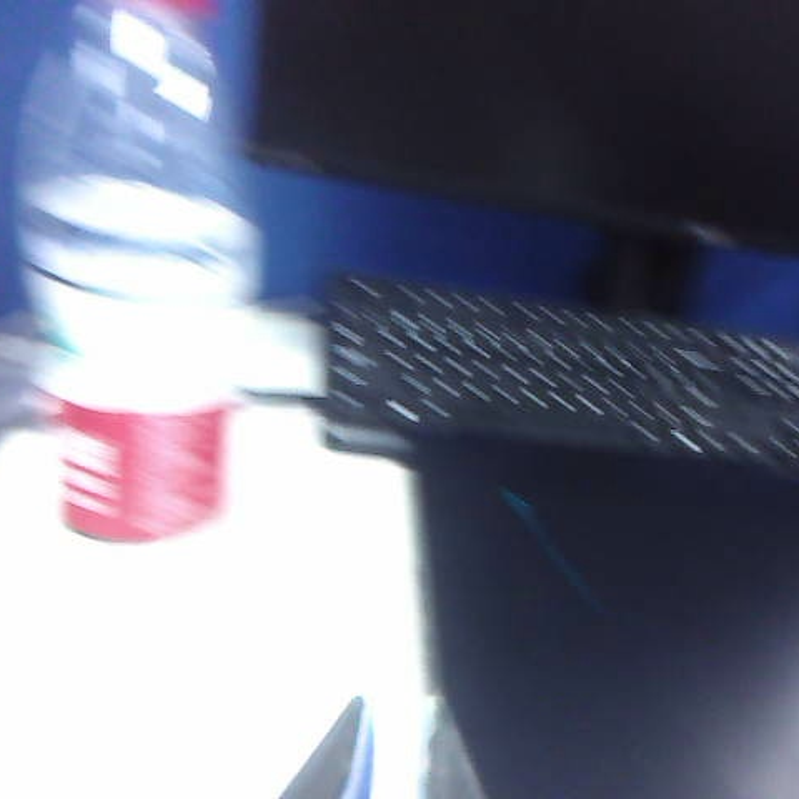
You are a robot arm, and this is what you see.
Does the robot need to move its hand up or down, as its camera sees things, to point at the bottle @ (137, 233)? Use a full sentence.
In the wrist camera frame, the gripper points at the bottle @ (137, 233) by going up.
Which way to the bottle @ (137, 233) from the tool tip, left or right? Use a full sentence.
Compared with the jaws, the bottle @ (137, 233) is off to the left.
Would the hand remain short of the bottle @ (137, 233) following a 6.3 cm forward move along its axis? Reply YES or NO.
YES
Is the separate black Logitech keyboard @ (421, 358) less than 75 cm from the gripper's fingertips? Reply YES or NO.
YES
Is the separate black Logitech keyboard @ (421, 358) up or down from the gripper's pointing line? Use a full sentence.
To aim directly at the separate black Logitech keyboard @ (421, 358), the end effector must shift, in its own frame, down.
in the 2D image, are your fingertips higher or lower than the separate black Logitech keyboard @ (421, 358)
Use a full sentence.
The fingertips are lower in the 2D image.
